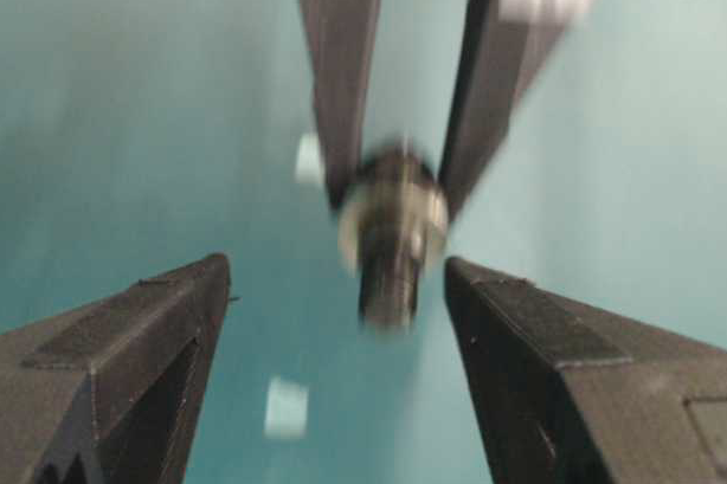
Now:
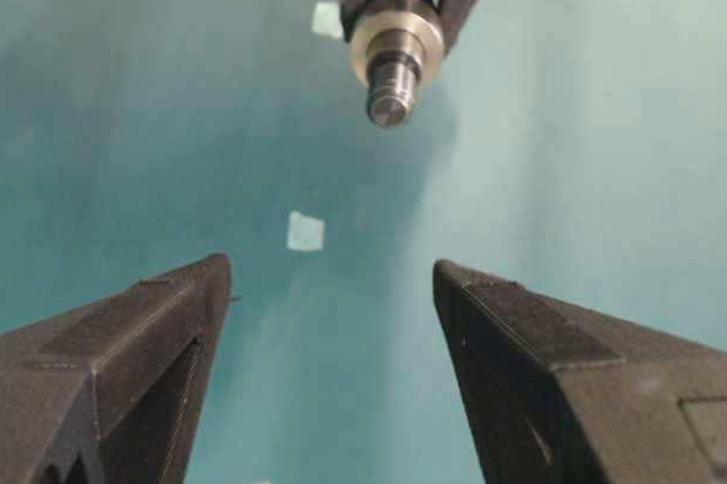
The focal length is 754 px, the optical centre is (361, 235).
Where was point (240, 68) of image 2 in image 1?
[214, 212]
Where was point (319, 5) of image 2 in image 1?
[303, 139]
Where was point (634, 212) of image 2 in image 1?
hidden
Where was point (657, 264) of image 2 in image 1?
hidden
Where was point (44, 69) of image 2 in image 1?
out of view
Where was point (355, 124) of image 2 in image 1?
[344, 277]
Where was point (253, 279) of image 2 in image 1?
[224, 471]
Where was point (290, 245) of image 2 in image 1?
[268, 426]
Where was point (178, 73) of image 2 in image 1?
[142, 221]
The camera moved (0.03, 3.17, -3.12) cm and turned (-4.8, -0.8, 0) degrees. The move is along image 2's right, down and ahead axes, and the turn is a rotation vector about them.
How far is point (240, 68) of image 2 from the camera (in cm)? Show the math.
In image 1: (214, 212)
Lens distortion: small
Without the rotation = (214, 212) rotated by (4.8, 0.8, 0) degrees = (224, 149)
Parallax in y = 149 − 68 = 81 px
Pixels from centre = 149 − 235 = -86 px
Depth = (focal length × move down − pixels from centre × move ahead) / parallax = (754 × 3.17 − (-86) × (-3.12)) / 81 = (2390.18 − 268.32) / 81 = 2121.86 / 81 = 26.2 cm
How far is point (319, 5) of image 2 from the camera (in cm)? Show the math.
In image 1: (303, 139)
Lens distortion: small
Without the rotation = (303, 139) rotated by (4.8, 0.8, 0) degrees = (313, 74)
Parallax in y = 74 − 5 = 69 px
Pixels from centre = 74 − 235 = -161 px
Depth = (focal length × move down − pixels from centre × move ahead) / parallax = (754 × 3.17 − (-161) × (-3.12)) / 69 = (2390.18 − 502.32) / 69 = 1887.86 / 69 = 27.4 cm
